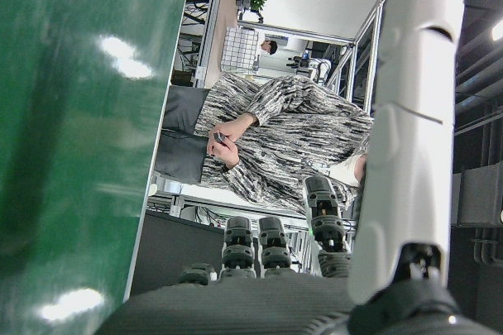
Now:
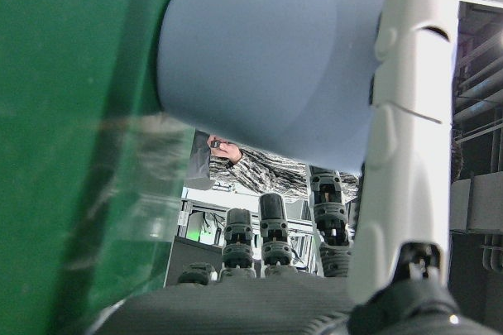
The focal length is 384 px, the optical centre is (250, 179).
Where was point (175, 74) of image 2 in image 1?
moved
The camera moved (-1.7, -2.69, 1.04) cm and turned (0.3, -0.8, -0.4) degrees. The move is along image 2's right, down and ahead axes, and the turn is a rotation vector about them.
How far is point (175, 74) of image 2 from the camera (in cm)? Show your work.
In image 1: it moved, so can't triangulate
Depth ≈ 23.0 cm
